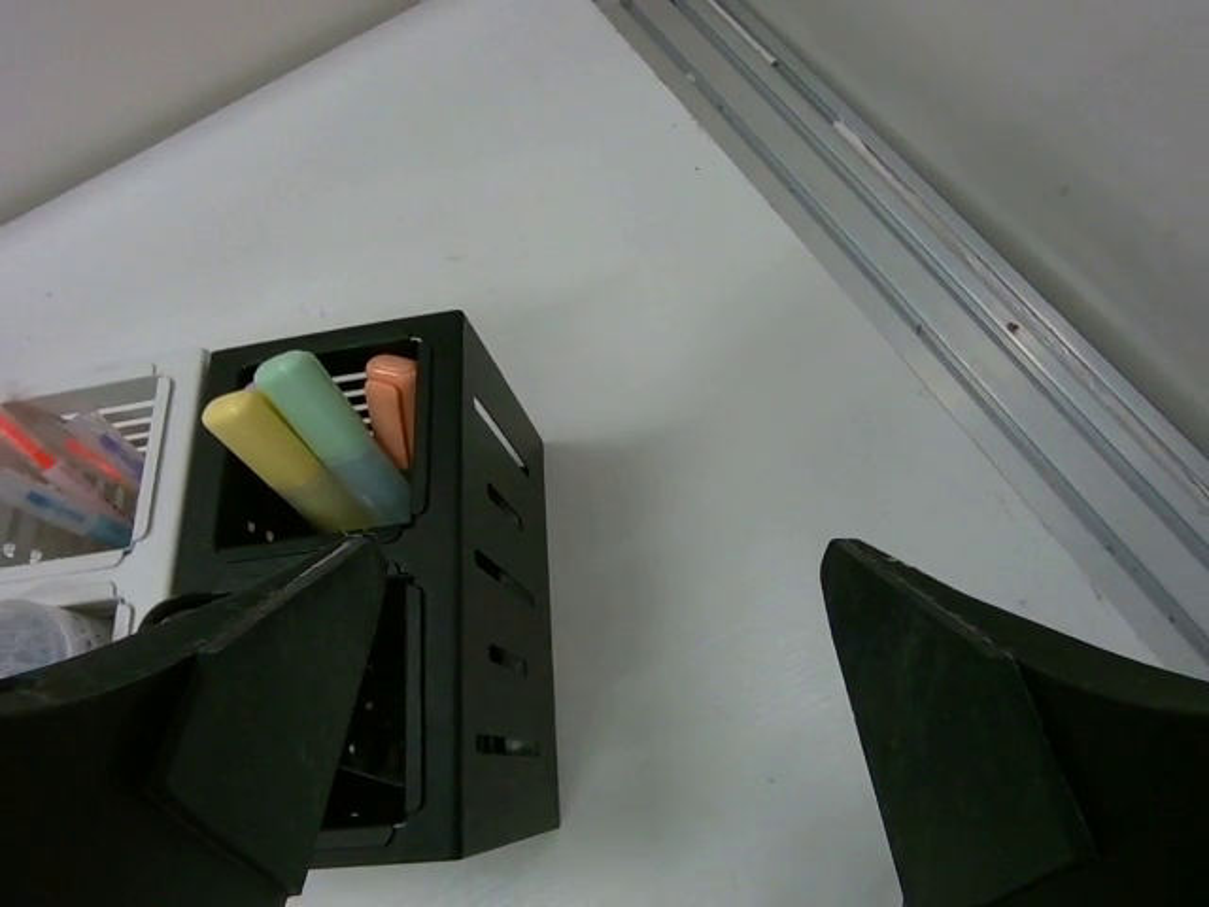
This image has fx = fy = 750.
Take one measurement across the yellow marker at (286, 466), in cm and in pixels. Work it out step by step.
Actual size: about 2.1 cm
Opposite edges: (269, 485), (306, 447)
Size in pixels = sqrt((306 - 269)^2 + (485 - 447)^2) = 53 px
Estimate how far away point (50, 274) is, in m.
0.523
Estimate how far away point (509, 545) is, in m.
0.305
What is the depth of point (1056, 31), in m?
0.354
